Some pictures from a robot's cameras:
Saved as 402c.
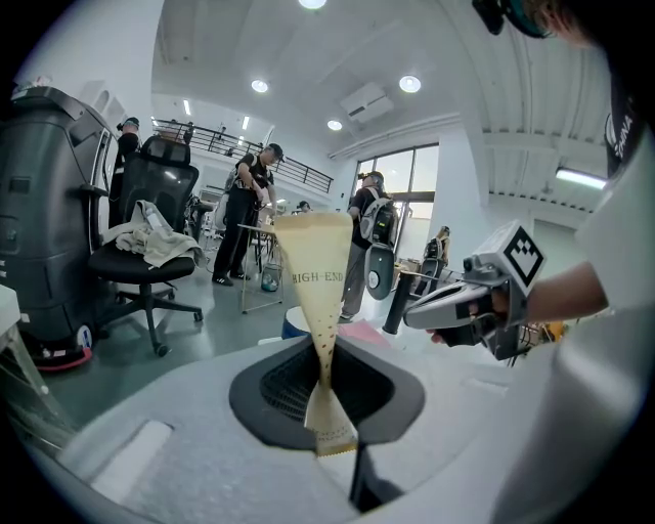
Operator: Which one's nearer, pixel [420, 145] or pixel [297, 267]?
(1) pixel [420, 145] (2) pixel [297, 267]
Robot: 2
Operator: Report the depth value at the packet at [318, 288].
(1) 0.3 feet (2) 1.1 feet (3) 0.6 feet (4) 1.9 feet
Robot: 1
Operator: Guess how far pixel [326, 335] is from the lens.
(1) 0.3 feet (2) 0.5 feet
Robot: 1
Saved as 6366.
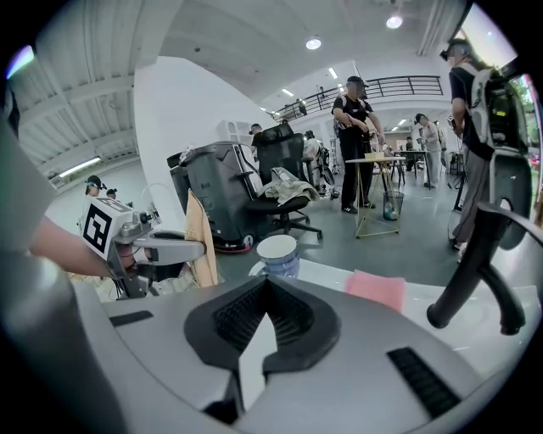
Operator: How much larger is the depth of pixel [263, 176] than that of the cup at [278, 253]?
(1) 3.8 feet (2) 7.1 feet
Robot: 1
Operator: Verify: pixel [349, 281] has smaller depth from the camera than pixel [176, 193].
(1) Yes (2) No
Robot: 1
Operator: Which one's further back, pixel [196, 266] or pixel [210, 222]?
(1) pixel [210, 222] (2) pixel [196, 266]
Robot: 1
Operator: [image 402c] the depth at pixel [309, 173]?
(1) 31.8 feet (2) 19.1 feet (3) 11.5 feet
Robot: 2
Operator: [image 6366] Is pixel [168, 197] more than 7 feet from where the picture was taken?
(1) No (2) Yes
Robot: 1
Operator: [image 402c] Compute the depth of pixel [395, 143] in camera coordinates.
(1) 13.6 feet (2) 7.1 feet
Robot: 1
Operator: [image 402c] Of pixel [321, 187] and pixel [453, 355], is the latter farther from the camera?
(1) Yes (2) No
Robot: 2
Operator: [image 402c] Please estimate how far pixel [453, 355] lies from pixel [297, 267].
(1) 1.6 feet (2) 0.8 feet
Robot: 1
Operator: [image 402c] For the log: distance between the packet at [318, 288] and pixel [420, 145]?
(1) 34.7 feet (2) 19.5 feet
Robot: 2
